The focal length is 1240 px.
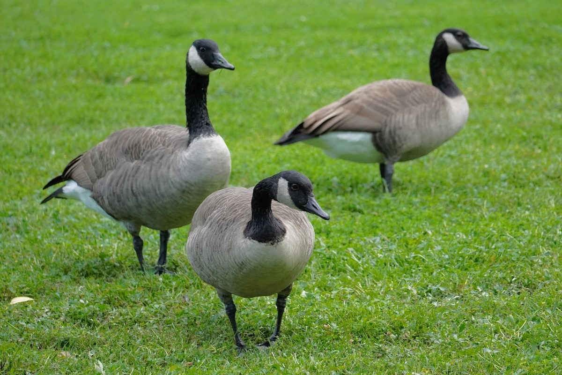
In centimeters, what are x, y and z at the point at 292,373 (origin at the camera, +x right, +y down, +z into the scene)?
(8, 120, 803)

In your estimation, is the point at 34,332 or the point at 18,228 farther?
the point at 18,228

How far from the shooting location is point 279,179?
7.87 m

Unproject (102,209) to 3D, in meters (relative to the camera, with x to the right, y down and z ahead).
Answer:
(-1.74, 0.22, 12.09)

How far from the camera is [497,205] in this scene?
13.6m

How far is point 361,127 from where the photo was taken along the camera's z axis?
48.6ft

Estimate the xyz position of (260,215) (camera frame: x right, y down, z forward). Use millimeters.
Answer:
(-130, 178, 7926)

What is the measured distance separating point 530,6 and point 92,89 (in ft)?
48.9

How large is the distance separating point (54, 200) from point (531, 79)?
37.2ft

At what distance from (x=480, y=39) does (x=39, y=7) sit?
45.7ft

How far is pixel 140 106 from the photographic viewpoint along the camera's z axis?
21781 mm

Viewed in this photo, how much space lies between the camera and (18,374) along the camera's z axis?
8227 mm

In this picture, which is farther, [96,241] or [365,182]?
[365,182]

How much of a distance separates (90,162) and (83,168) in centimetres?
18

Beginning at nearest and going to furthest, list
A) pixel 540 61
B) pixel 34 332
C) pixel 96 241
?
pixel 34 332, pixel 96 241, pixel 540 61

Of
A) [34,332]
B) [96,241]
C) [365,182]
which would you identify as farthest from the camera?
[365,182]

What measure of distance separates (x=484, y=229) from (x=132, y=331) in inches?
158

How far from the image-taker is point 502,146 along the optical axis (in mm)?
17687

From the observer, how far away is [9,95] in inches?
894

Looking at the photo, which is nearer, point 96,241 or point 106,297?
point 106,297

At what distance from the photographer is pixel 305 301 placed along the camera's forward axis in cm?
1014

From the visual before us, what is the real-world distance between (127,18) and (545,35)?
1174 centimetres

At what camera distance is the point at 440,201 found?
14.2m
